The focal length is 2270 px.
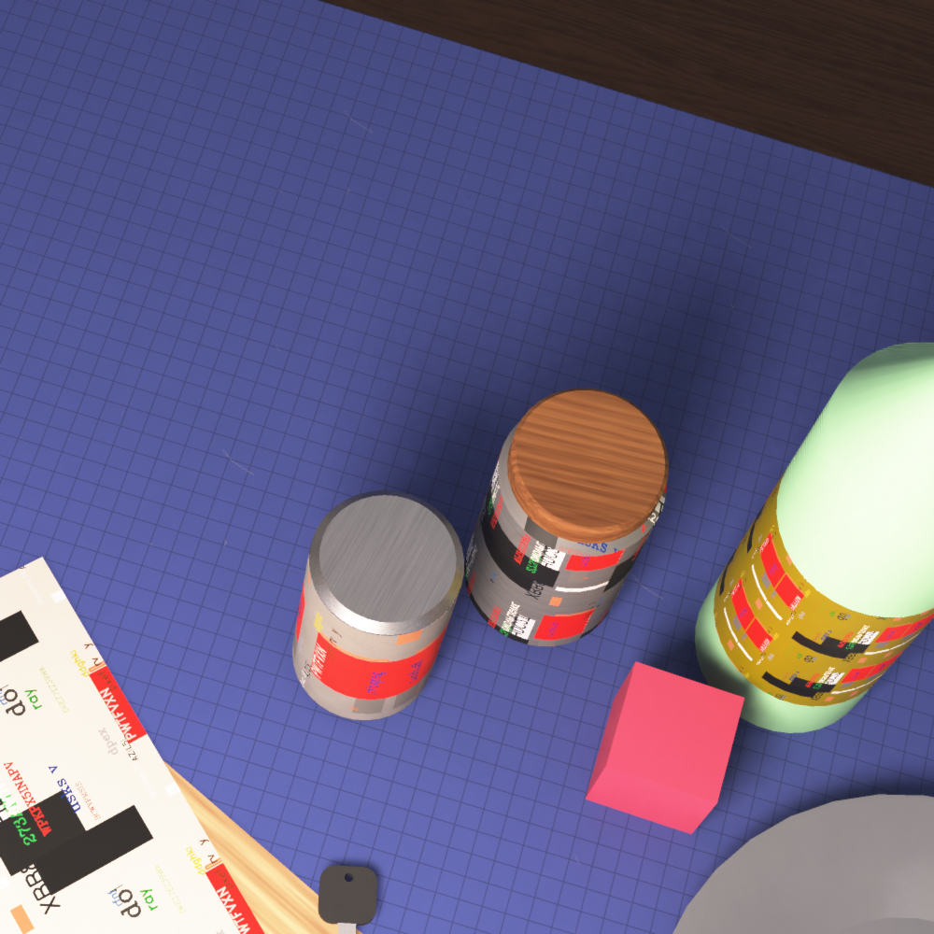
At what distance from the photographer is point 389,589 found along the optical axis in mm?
952

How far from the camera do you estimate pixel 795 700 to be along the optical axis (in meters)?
1.040

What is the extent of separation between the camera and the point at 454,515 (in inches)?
43.47

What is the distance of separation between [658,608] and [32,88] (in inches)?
16.47

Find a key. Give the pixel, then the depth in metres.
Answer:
[347, 897], 1.015 metres

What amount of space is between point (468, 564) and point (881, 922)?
25.1cm

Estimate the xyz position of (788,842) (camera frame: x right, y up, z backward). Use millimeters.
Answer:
(147, -171, -1039)

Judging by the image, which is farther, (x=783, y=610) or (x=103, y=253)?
(x=103, y=253)

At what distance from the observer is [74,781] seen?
102.4cm

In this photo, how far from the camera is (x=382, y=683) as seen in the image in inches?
39.52

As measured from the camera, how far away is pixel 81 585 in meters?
1.064

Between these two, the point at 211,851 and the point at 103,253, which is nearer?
the point at 211,851

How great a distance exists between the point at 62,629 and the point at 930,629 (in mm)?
418

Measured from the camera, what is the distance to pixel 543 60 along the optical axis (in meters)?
2.033

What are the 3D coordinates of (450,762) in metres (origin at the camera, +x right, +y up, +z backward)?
(-0.008, -0.137, -1.052)

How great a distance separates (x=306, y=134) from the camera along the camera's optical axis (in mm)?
1183

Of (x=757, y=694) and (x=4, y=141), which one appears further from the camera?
(x=4, y=141)

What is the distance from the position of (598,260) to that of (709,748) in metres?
0.284

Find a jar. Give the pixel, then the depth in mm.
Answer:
[565,516], 958 mm
